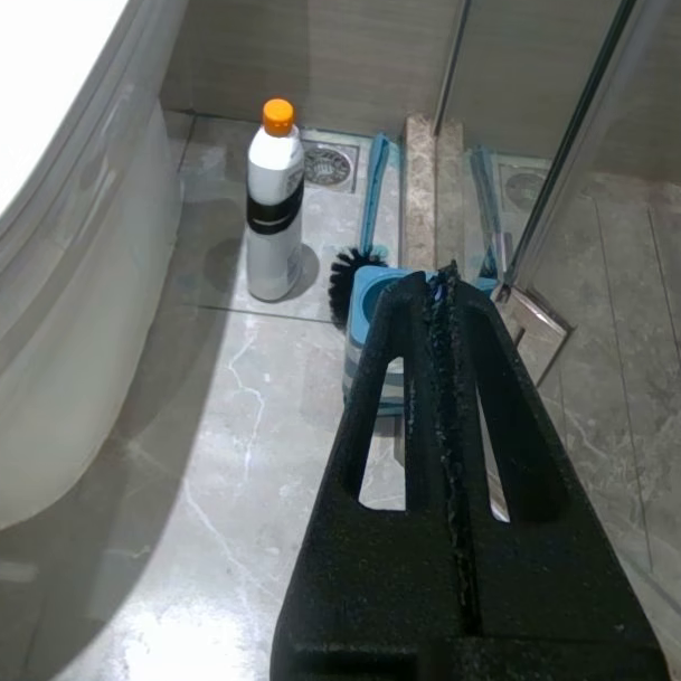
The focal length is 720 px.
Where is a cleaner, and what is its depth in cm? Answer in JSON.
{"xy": [276, 151], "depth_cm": 75.7}
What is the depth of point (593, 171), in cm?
44.8
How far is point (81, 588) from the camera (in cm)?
69.5
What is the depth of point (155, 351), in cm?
85.1
